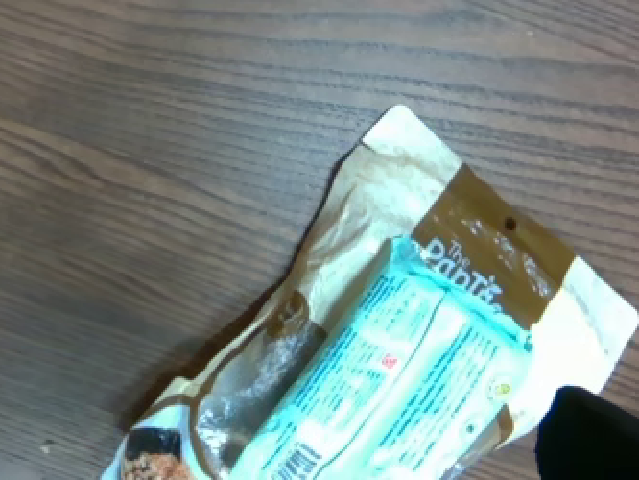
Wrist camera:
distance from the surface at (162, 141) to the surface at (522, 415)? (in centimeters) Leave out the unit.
21.1

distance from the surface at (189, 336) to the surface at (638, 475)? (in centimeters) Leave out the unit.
24.2

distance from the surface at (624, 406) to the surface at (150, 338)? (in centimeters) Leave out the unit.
23.9

